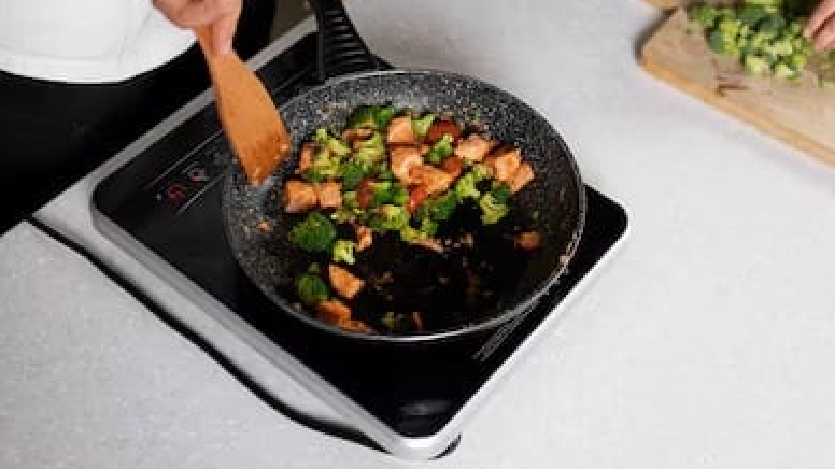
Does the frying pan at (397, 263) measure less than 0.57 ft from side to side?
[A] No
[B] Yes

[A] No

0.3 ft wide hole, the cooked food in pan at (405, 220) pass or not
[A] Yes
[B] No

[B] No

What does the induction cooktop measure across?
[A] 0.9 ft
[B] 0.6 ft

[A] 0.9 ft

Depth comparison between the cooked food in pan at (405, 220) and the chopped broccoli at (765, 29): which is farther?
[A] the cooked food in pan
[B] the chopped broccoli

[B] the chopped broccoli

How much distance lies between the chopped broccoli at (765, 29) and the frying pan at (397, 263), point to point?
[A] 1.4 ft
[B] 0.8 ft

[A] 1.4 ft

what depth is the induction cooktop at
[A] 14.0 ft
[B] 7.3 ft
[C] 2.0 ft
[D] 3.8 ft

[D] 3.8 ft

